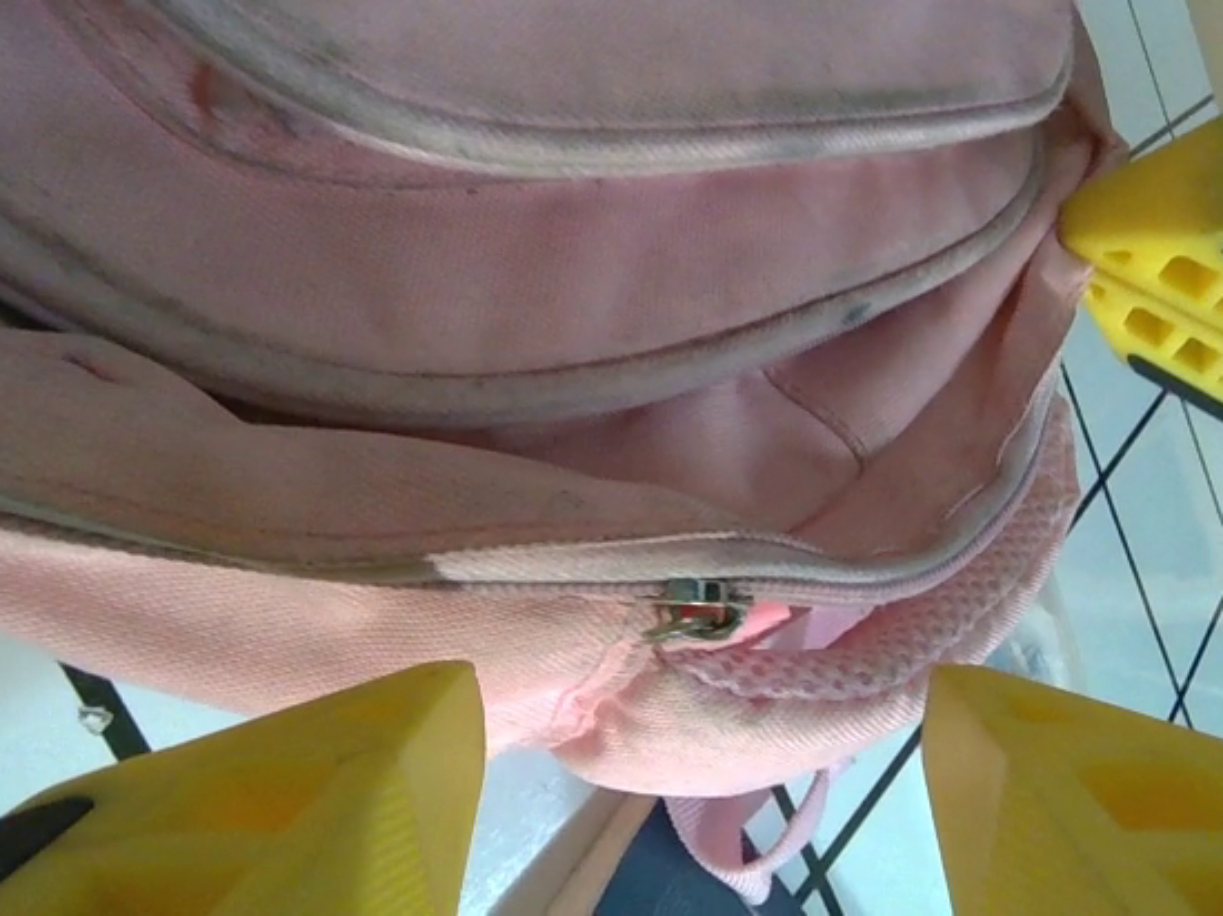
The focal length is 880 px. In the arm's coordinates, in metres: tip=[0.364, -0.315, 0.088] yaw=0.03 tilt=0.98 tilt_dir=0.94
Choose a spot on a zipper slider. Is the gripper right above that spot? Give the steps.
Zipper slider: pixel (697, 616)
Where the gripper would land: (548, 689)
Error right in the image ≈ 0.010 m
Error up in the image ≈ 0.010 m
Image right, in the arm's axes = (cos(yaw), sin(yaw)) = (cos(0.03), sin(0.03)) = (1.000, 0.030)
Image up, in the arm's axes = (-sin(yaw), cos(yaw)) = (-0.030, 1.000)
Move = error right × image right + error up × image up = 0.010 × (1.000, 0.030) + 0.010 × (-0.030, 1.000) = (0.010, 0.010) m
New position = tip + move = (0.364, -0.315) + (0.010, 0.010) = (0.374, -0.305) m
Distance to move = √(0.010² + 0.010²) = 0.014 m
Lined up (within 0.02 m)? 0.014 < 0.02, so yes
